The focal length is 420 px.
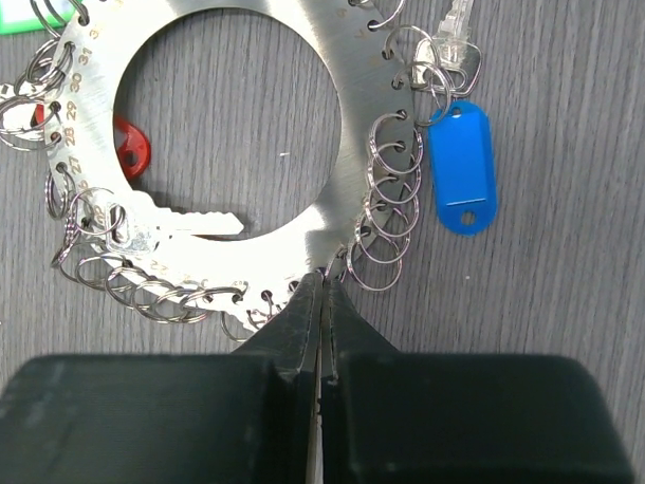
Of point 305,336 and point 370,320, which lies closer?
point 305,336

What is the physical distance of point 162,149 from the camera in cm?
16.5

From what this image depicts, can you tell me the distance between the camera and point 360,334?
9.3 centimetres

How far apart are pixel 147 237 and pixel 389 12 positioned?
0.126 meters

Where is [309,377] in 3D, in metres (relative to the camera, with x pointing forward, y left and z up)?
(0.067, 0.002, -0.022)

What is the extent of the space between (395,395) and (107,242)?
0.162 meters

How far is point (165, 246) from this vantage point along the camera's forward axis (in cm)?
16.3

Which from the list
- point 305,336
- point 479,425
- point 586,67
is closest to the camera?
point 479,425

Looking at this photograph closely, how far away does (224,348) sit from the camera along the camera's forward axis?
0.562ft

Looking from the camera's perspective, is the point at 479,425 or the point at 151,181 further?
the point at 151,181

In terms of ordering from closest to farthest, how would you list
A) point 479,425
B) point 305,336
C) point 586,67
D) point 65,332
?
point 479,425
point 305,336
point 586,67
point 65,332

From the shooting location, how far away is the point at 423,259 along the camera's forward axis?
0.160m

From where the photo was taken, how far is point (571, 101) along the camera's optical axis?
14.9cm

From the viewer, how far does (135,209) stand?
162 mm

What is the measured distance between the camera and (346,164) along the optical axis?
6.06 inches

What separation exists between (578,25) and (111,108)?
0.579 ft

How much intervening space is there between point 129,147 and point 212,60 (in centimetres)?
4.7

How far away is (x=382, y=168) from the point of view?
0.501ft

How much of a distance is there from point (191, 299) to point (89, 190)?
0.194 ft

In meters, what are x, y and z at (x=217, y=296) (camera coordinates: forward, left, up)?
(0.163, 0.041, -0.021)

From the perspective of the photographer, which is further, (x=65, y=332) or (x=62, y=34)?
(x=65, y=332)

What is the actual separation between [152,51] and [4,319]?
0.131m

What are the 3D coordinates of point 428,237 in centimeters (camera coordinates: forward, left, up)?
(15.9, -4.1, 0.2)
